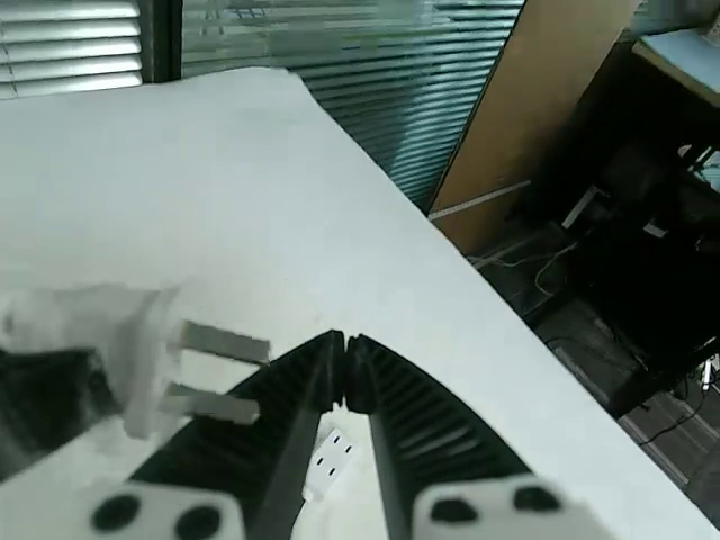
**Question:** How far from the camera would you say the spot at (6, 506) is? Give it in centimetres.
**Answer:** 32.3 cm.

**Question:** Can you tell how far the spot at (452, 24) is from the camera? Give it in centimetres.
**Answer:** 92.9 cm.

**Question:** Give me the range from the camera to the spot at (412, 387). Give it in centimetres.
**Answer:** 10.9 cm.

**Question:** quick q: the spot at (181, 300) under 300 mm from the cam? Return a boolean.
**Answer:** False

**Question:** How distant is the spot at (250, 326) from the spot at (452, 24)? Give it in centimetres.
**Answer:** 73.6 cm.

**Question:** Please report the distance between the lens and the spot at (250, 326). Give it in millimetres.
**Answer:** 453 mm.

